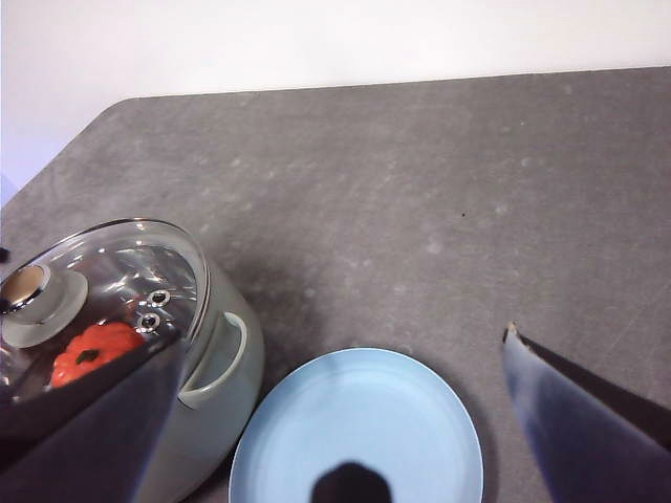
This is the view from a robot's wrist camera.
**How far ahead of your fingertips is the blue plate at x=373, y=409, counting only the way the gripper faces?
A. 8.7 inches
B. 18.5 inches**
A

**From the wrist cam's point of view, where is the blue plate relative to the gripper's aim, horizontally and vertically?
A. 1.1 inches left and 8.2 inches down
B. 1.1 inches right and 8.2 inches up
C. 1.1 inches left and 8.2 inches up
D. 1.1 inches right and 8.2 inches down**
D

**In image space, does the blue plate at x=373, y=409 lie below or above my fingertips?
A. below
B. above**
A

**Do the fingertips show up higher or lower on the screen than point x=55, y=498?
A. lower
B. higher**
B

